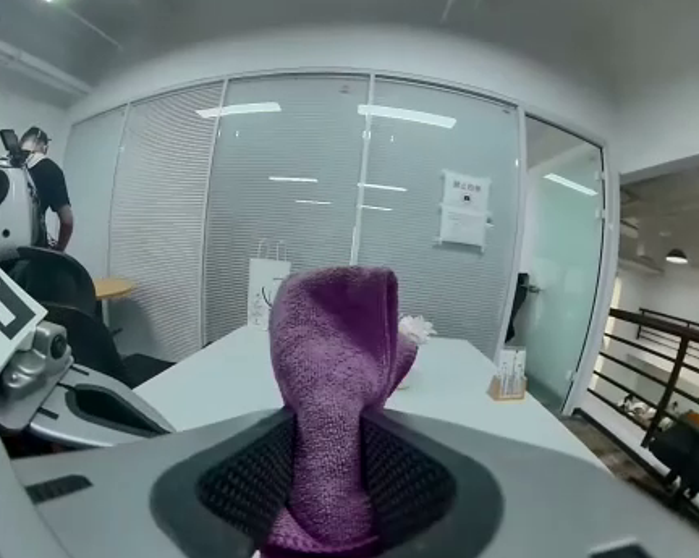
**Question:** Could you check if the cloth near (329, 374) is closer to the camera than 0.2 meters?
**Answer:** yes

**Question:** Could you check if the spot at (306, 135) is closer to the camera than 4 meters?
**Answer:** yes

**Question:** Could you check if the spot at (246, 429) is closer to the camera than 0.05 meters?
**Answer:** no

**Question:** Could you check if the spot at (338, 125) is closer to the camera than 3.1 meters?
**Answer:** yes

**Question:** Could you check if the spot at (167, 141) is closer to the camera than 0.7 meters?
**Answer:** no

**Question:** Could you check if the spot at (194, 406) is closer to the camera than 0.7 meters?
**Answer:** yes

